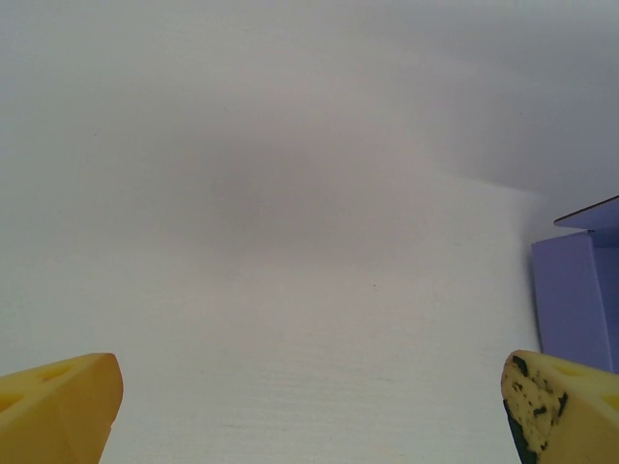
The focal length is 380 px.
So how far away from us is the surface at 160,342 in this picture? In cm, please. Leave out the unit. 20.6
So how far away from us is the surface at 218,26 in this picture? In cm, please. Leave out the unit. 25.3
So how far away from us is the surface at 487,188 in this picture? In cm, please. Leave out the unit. 25.6
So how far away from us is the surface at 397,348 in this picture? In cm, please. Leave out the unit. 22.4
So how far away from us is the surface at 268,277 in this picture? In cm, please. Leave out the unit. 22.2
